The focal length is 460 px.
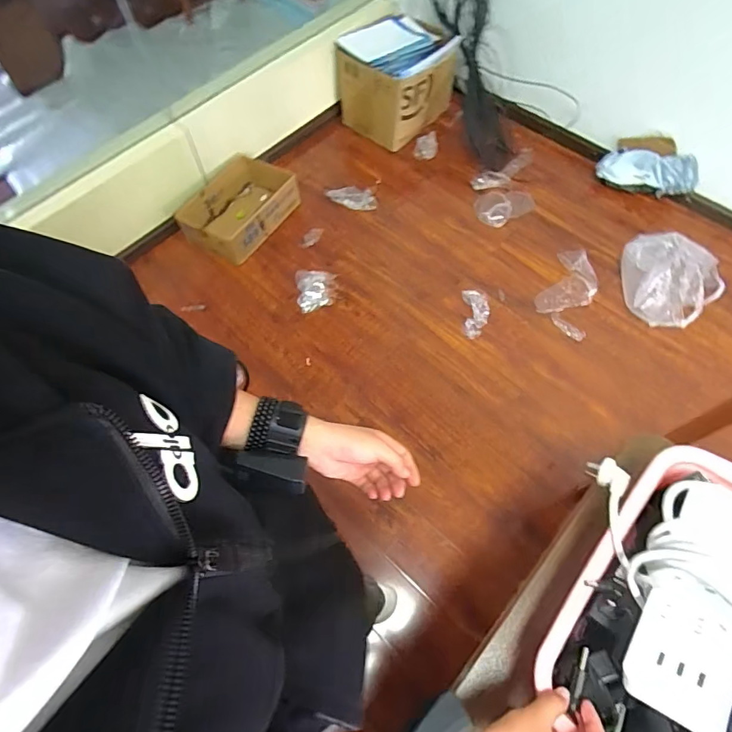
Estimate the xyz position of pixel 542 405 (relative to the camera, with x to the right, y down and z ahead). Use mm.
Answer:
(547, 121, 1438)

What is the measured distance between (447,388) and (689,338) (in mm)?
825

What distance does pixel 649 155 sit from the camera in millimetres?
1749

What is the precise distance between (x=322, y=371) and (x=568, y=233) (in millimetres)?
1059

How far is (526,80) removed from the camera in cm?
178.7

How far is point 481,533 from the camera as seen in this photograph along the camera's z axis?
1.278m

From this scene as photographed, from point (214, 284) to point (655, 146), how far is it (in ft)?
5.591

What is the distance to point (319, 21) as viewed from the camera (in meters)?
1.843

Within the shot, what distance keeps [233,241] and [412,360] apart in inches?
29.24

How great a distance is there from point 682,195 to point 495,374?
3.561ft

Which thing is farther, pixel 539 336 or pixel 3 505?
pixel 539 336

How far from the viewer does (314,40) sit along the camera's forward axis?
5.767ft

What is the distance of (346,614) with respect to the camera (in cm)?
53.6

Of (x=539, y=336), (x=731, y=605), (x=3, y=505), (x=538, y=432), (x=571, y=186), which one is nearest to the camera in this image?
(x=3, y=505)

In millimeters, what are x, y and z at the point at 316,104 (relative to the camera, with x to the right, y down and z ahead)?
(-203, -1068, 1897)

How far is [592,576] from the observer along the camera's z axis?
478 millimetres

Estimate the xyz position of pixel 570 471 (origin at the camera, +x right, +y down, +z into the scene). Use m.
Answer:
(0.579, 0.300, 1.316)

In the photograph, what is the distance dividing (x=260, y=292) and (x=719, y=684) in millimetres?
1549

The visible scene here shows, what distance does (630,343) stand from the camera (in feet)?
4.975

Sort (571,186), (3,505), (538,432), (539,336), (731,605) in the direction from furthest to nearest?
(571,186) > (539,336) > (538,432) > (731,605) > (3,505)

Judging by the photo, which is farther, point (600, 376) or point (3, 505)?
point (600, 376)

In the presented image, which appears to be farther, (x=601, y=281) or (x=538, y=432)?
(x=601, y=281)

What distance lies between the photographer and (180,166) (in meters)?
1.554
